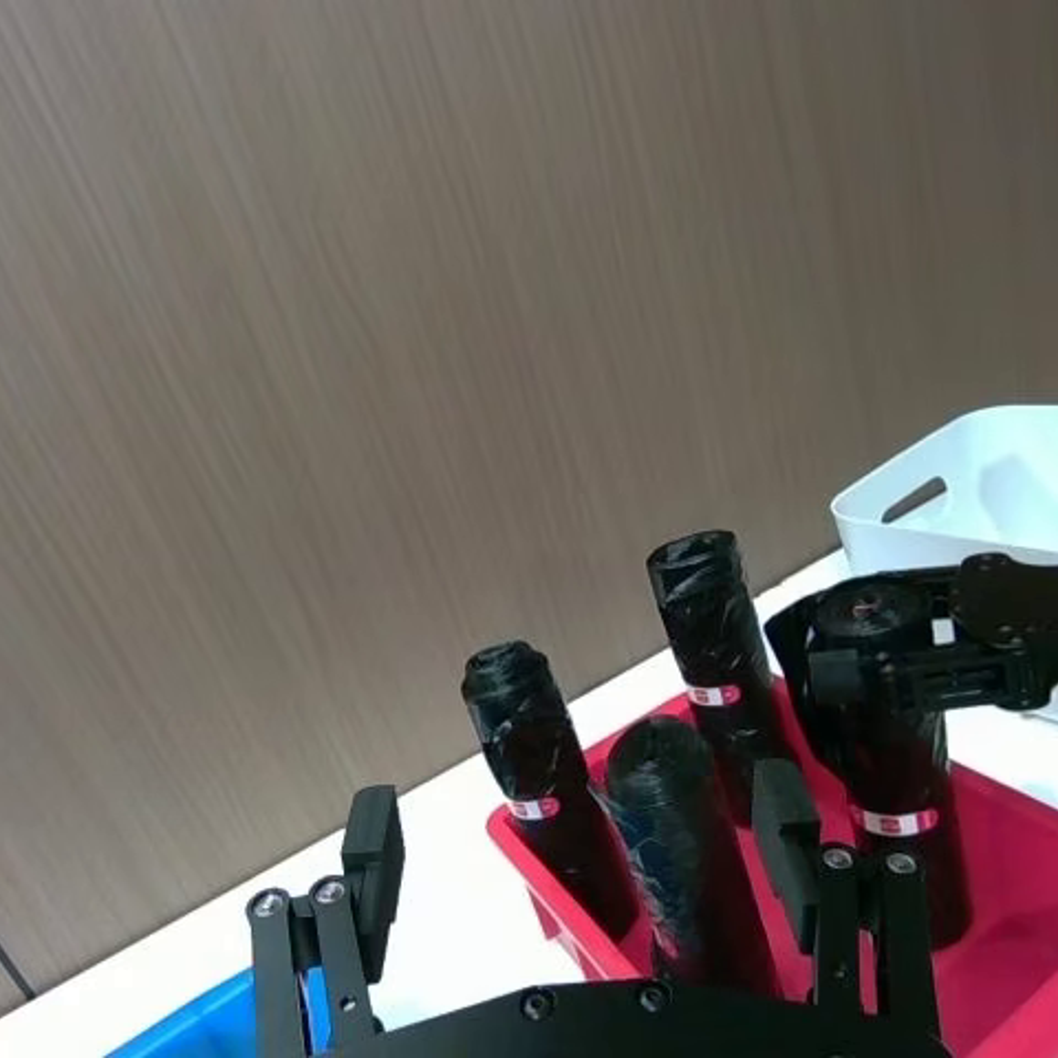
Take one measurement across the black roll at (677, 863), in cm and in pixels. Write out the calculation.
Actual size: about 3.9 cm
Endpoints: (634, 876), (740, 846)
Size in pixels = sqrt((740 - 634)^2 + (876 - 846)^2) = 110 px
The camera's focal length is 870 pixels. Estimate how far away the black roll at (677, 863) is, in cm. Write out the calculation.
Depth = focal length * actual size / size in pixels = 870 * 3.9 / 110 = 30.8 cm
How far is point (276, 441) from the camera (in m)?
0.53
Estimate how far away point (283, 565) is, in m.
0.54
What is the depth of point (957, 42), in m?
0.70
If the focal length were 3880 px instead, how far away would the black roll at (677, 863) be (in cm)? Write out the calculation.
Depth = focal length * actual size / size in pixels = 3880 * 3.9 / 110 = 137.6 cm
